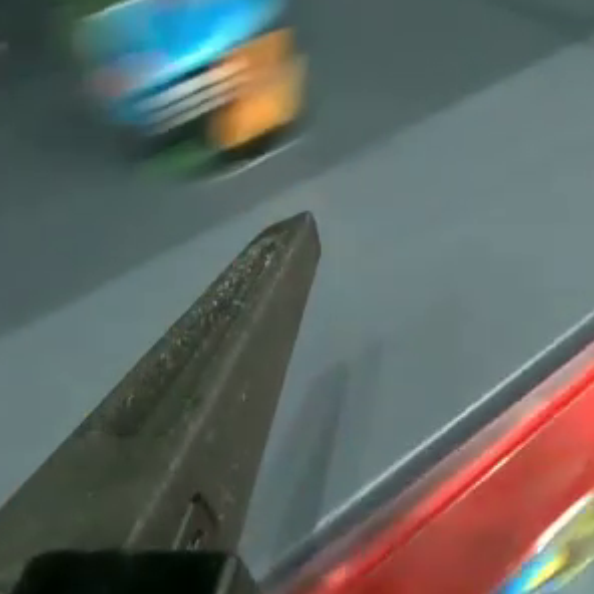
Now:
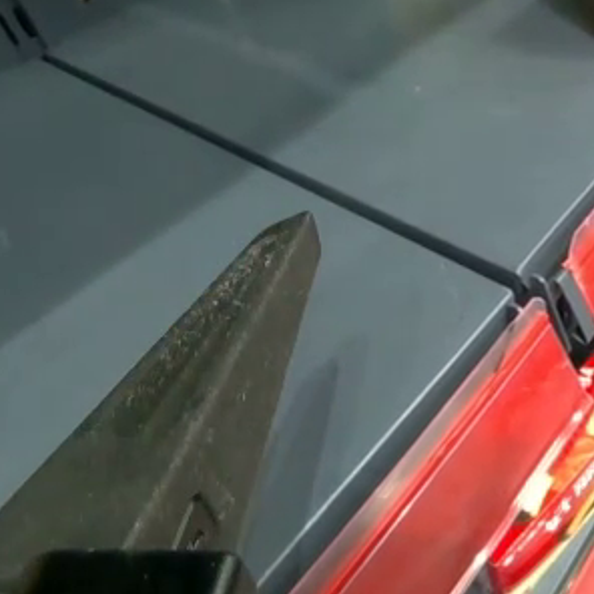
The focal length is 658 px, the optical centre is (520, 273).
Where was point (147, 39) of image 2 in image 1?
out of view
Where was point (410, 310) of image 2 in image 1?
out of view
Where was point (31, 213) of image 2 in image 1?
[404, 50]
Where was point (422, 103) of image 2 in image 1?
out of view
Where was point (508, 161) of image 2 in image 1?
out of view
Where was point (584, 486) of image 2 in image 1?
out of view
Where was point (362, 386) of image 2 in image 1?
out of view
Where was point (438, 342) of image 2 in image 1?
out of view
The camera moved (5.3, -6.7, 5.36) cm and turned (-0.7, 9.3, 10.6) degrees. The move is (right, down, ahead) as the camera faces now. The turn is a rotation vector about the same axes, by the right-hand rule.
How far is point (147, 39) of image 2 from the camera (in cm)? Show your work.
Same point in image 1: out of view, so can't triangulate
Depth ≈ 29.2 cm
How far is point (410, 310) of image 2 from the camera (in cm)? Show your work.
Same point in image 1: out of view, so can't triangulate
Depth ≈ 18.3 cm
